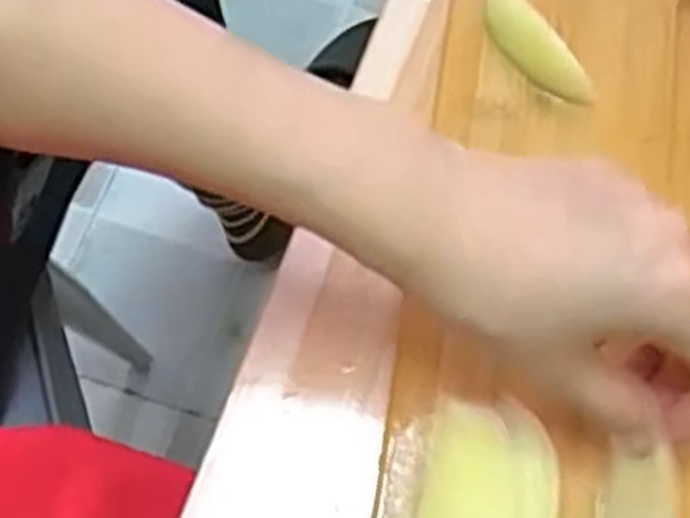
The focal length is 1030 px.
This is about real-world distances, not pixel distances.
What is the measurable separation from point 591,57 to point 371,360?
15.8cm

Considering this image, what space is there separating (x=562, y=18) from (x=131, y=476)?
10.68 inches

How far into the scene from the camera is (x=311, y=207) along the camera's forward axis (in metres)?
0.27

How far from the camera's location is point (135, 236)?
3.356ft

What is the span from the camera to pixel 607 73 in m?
0.42

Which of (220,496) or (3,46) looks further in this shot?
(220,496)

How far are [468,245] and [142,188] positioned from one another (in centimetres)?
77.3

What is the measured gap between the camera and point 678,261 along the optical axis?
27.9 cm

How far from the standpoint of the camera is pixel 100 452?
1.476 ft

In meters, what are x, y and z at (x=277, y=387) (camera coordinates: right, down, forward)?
(-0.025, 0.048, 0.390)

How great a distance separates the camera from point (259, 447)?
1.252 feet

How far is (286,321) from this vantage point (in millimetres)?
397

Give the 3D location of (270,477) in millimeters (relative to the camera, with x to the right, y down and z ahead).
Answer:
(-27, 80, 378)

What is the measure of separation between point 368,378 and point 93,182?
694mm

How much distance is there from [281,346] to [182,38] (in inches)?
6.52

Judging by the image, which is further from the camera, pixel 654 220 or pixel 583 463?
pixel 583 463

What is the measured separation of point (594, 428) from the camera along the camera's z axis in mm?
364

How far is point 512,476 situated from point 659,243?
113 mm

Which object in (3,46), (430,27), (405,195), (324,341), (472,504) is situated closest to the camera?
(3,46)

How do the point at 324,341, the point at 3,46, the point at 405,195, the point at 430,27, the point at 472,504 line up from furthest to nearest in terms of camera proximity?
the point at 430,27
the point at 324,341
the point at 472,504
the point at 405,195
the point at 3,46

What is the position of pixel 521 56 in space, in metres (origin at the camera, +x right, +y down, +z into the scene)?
(0.071, -0.082, 0.412)

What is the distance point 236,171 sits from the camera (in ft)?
0.86
